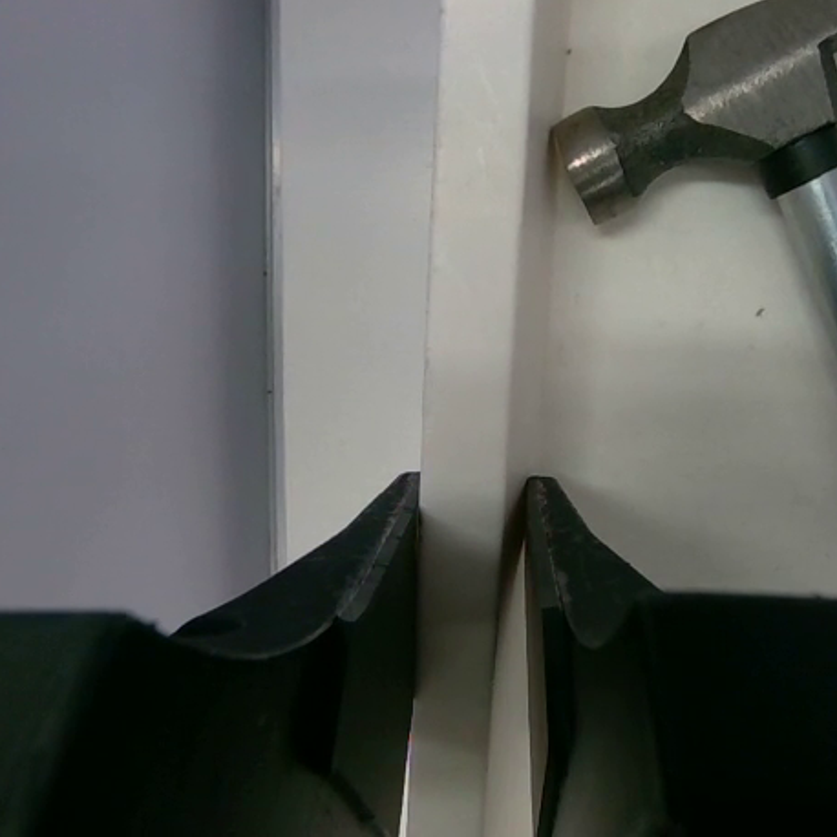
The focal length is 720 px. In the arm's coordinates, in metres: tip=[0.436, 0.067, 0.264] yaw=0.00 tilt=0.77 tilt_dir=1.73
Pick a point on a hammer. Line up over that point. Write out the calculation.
Hammer: at (752, 95)
Spot straight below the gripper: (471, 491)
Error right in the picture ≈ 0.050 m
Error up in the picture ≈ 0.072 m
Picture right, in the arm's axes = (cos(yaw), sin(yaw)) = (cos(0.00), sin(0.00)) = (1.000, 0.000)
Picture up, in the arm's axes = (-sin(yaw), cos(yaw)) = (0.000, 1.000)
Move = error right × picture right + error up × picture up = 0.050 × (1.000, 0.000) + 0.072 × (0.000, 1.000) = (0.050, 0.072) m
New position = tip + move = (0.436, 0.067) + (0.050, 0.072) = (0.486, 0.139) m
Length of the move = √(0.050² + 0.072²) = 0.088 m
Lined up before moving (within 0.02 m)? 0.088 ≥ 0.02, so no
